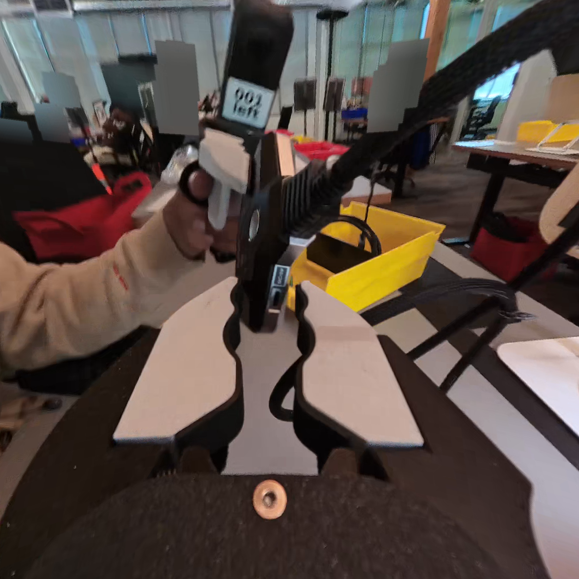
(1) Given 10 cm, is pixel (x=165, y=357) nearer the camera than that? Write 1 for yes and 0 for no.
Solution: 1
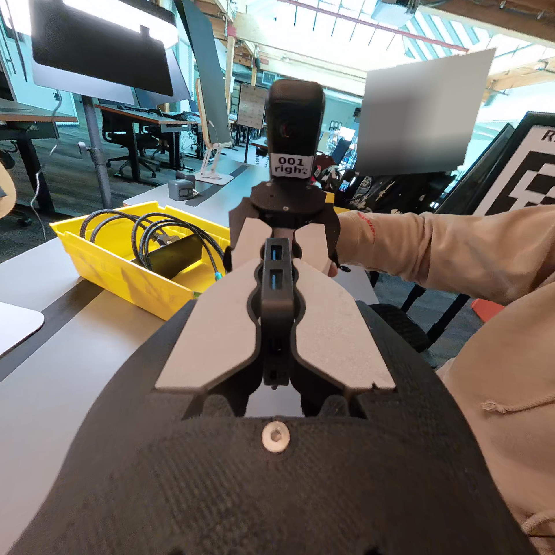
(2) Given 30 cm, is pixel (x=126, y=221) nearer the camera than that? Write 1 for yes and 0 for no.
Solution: 0
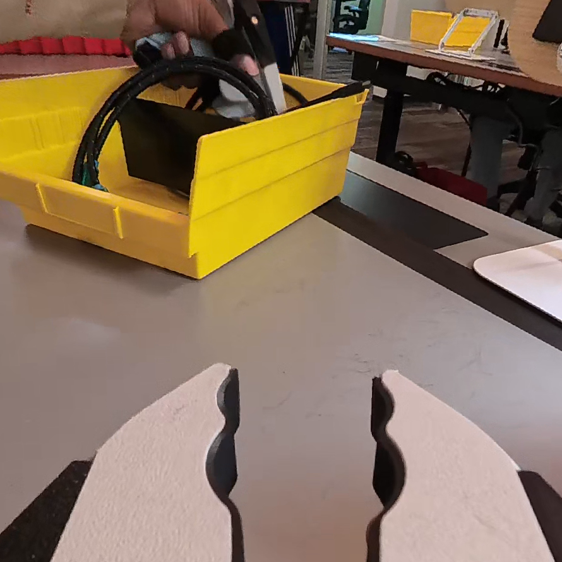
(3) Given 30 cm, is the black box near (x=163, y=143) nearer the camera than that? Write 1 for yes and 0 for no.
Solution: 0
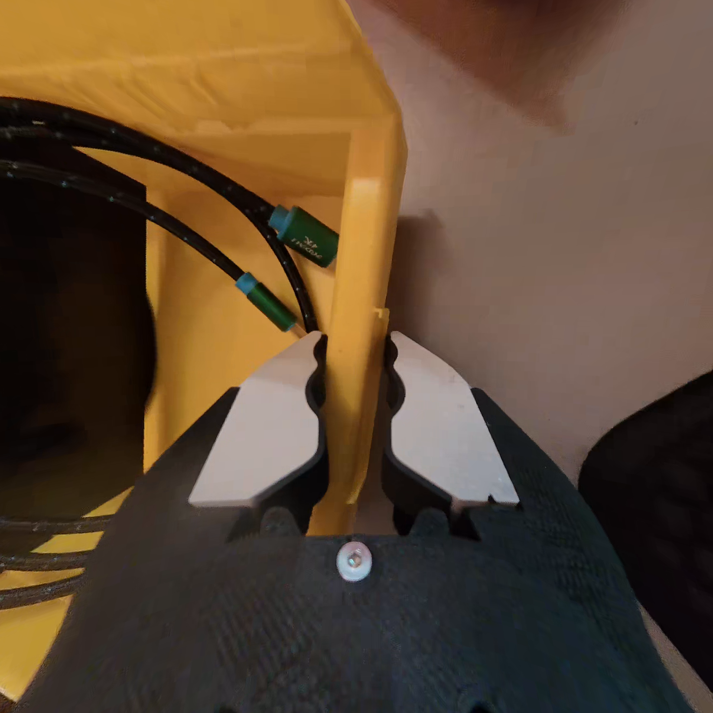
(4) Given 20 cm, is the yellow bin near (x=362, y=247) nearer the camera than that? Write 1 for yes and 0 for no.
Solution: 1
